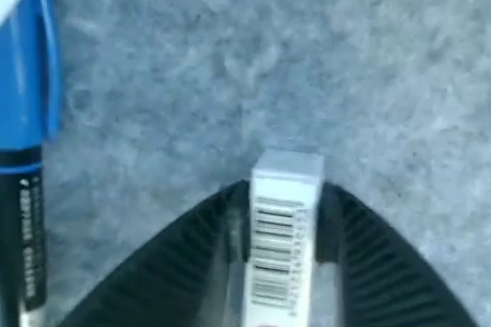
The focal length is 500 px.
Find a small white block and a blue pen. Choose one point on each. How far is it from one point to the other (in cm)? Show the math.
Small white block: at (285, 225), depth ≈ 11.3 cm
Blue pen: at (20, 98), depth ≈ 10.9 cm
Offset in the image plane ≈ 6.4 cm
Depth offset = 11.3 - 10.9 = 0.4 cm
Distance = √(offset in the image plane² + depth offset²) = √(6.4² + 0.4²) = 6.4 cm
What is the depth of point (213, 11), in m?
0.116
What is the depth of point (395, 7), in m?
0.115
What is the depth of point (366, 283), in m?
0.093
